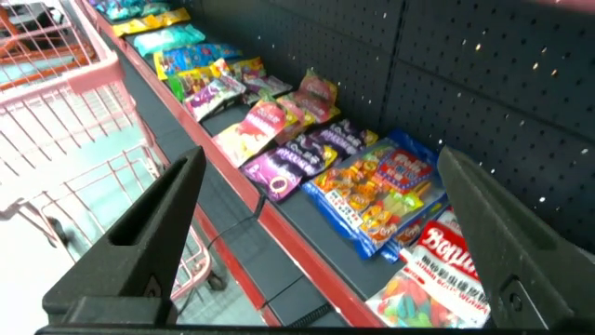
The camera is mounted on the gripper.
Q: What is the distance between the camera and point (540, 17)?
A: 36.1 cm
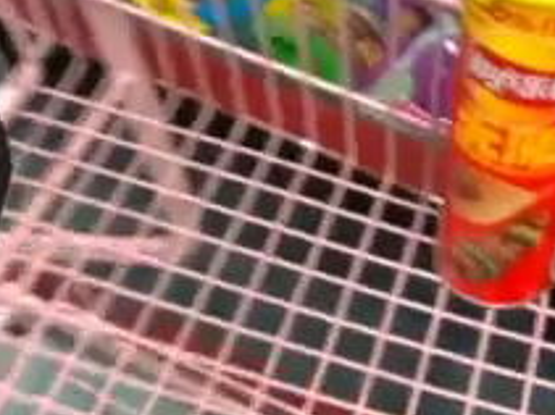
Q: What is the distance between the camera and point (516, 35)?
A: 31.3 cm
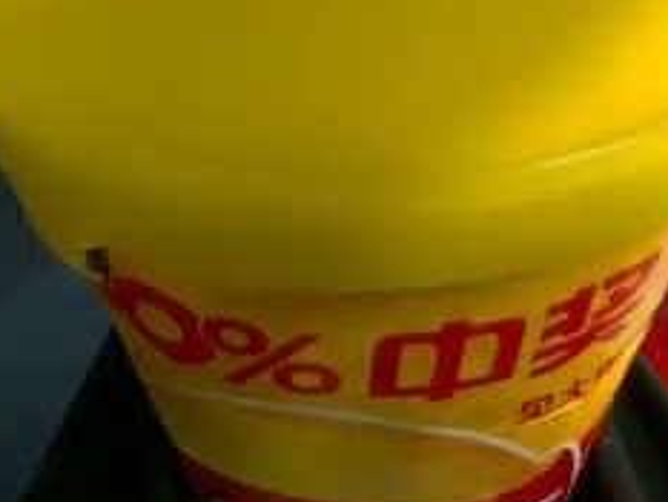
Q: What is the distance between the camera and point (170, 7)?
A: 6.1 cm
